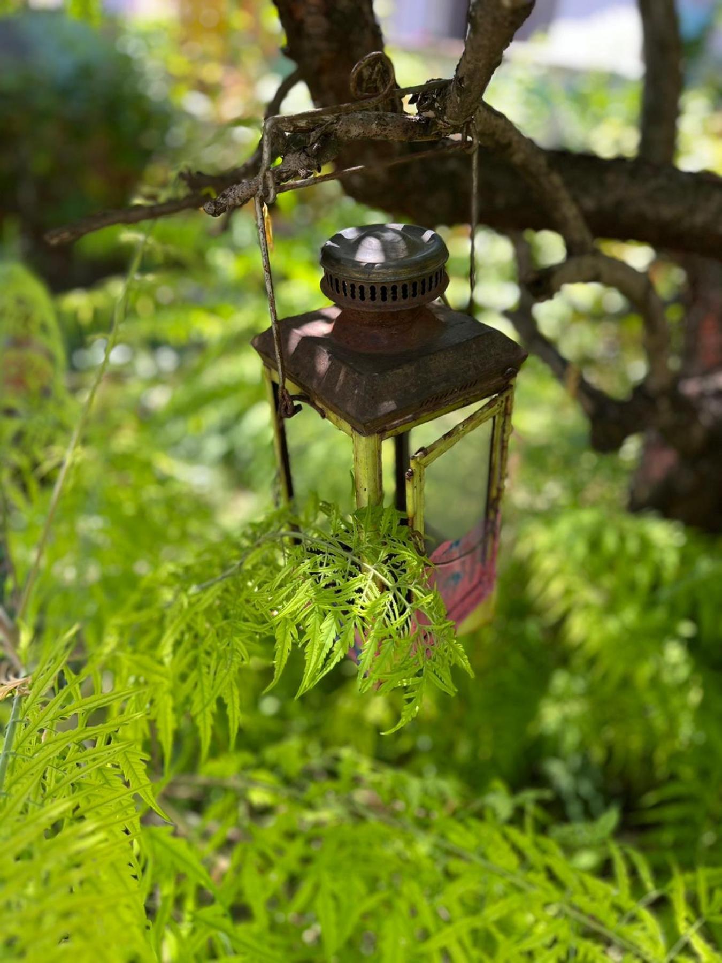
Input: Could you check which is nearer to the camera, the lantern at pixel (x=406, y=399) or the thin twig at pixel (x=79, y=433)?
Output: the lantern
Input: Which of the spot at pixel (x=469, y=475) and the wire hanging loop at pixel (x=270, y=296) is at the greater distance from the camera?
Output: the spot at pixel (x=469, y=475)
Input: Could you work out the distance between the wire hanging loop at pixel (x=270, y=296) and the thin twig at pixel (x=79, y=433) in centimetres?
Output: 22.7 centimetres
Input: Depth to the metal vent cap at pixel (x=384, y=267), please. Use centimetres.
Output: 48.2 centimetres
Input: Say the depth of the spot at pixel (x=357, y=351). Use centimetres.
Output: 50.2 centimetres
